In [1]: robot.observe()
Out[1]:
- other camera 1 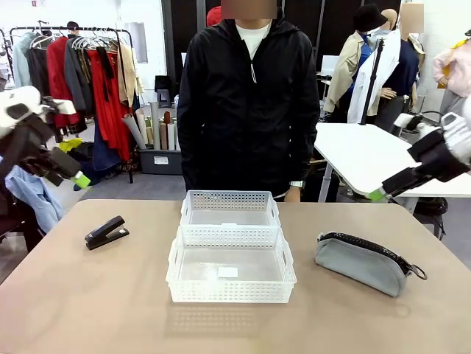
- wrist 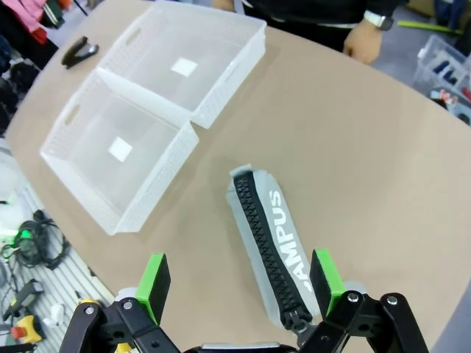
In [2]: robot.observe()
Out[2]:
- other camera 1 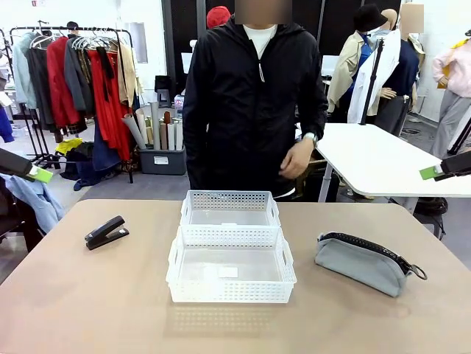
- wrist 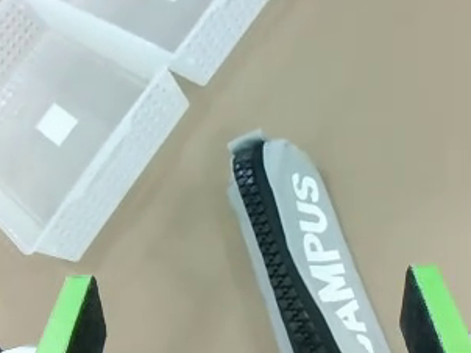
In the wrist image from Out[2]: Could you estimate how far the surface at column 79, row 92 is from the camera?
about 0.620 meters

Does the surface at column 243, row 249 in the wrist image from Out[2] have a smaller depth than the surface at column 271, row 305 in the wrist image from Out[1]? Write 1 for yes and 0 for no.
0

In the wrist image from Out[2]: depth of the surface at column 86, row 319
about 0.130 meters

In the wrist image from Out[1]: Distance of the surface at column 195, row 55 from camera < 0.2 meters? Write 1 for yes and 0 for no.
0

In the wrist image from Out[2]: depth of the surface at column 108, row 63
about 0.620 meters

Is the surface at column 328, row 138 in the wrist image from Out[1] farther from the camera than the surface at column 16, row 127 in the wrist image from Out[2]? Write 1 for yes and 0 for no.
0

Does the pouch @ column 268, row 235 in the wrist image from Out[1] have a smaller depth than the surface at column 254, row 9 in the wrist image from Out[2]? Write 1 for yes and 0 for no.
1

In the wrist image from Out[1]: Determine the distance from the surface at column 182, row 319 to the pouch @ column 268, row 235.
about 0.215 meters

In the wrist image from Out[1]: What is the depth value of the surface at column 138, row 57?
about 0.536 meters

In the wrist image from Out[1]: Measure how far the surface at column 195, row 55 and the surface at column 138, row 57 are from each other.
about 0.144 meters

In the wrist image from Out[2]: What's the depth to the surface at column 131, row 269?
about 0.512 meters

